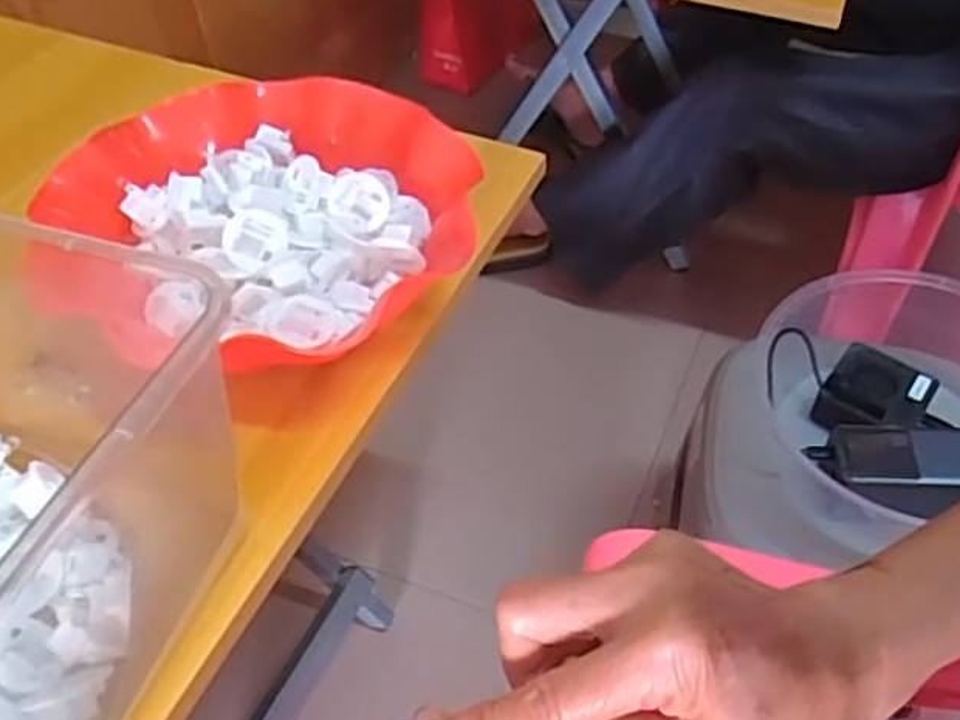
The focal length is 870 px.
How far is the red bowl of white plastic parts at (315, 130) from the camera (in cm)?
49.8
